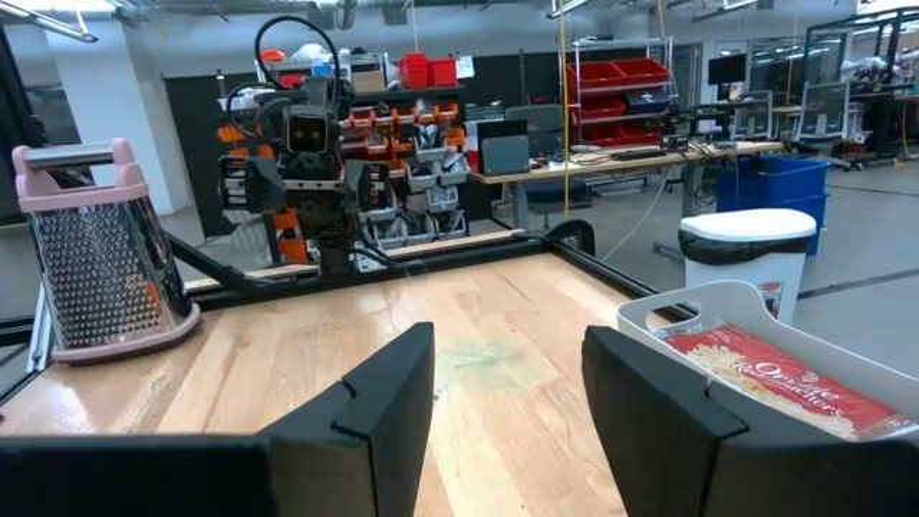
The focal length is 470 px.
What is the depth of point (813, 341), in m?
0.352
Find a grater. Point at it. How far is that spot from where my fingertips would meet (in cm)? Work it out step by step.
Where the fingertips would meet: at (508, 342), depth ≈ 10.9 cm
Grater: at (122, 310), depth ≈ 55.6 cm
Forward = object depth - fingertip depth = 55.6 - 10.9 = 44.7 cm
Right of the fingertips ≈ -41.8 cm
Down from the fingertips ≈ 3.9 cm
Distance = √(forward² + right² + down²) = √(44.7² + (-41.8)² + 3.9²) = 61.3 cm
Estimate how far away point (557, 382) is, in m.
0.430
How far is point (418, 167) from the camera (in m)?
2.237
